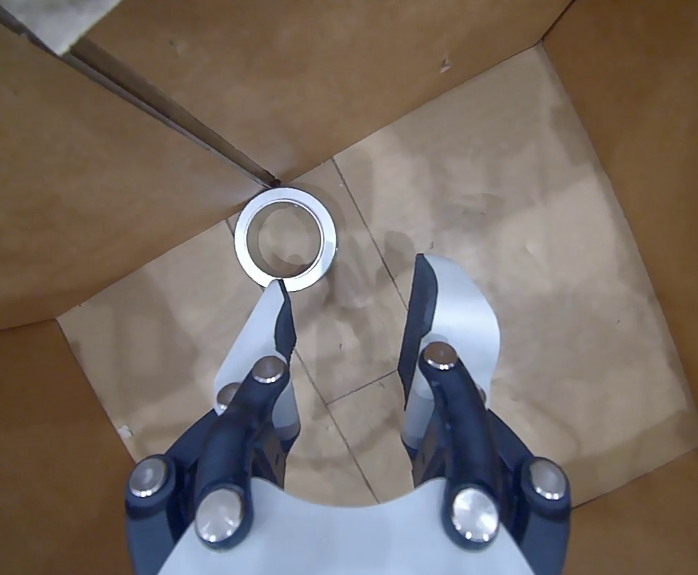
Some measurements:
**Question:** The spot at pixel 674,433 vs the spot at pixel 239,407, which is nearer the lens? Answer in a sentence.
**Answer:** When the spot at pixel 674,433 and the spot at pixel 239,407 are compared by distance to the camera, the closer is the spot at pixel 239,407.

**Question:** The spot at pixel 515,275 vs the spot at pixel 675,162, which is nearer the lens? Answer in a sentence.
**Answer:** When the spot at pixel 515,275 and the spot at pixel 675,162 are compared by distance to the camera, the closer is the spot at pixel 675,162.

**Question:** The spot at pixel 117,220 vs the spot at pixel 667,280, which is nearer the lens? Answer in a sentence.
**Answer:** When the spot at pixel 117,220 and the spot at pixel 667,280 are compared by distance to the camera, the closer is the spot at pixel 117,220.

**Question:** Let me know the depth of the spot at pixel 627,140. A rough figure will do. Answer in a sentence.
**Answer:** In camera coordinates, the spot at pixel 627,140 has a depth of 0.13 m.

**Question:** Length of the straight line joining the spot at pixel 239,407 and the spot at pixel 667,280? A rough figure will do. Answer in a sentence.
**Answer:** The vector from the spot at pixel 239,407 to the spot at pixel 667,280 has a length of 0.19 m.

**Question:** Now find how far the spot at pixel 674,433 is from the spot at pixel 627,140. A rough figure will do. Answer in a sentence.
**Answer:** Between the spot at pixel 627,140 and the spot at pixel 674,433, the distance is 0.15 m.

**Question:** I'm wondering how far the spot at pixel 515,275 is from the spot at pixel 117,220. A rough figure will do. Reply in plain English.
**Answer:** Straight-line distance, the spot at pixel 117,220 to the spot at pixel 515,275: 0.17 m.

